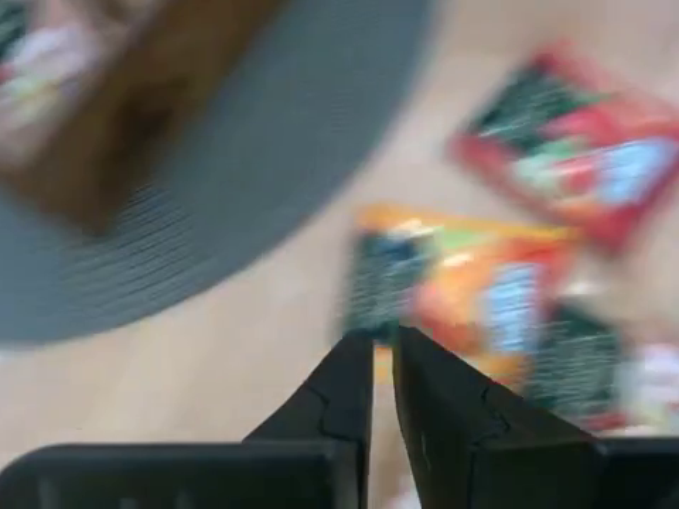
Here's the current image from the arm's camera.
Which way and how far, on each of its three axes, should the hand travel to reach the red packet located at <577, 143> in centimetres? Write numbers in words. right: eight centimetres; up: four centimetres; forward: eight centimetres
